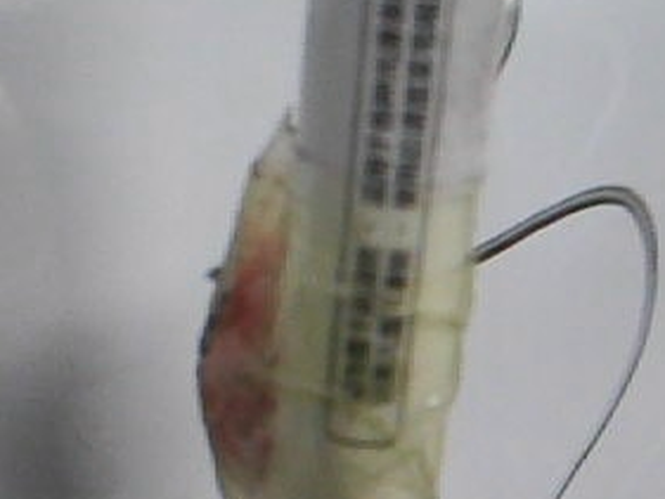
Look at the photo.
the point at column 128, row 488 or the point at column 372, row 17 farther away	the point at column 128, row 488
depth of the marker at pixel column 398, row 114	0.071 m
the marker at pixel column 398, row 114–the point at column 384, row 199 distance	0.006 m
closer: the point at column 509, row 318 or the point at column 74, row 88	the point at column 74, row 88
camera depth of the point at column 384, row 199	0.073 m
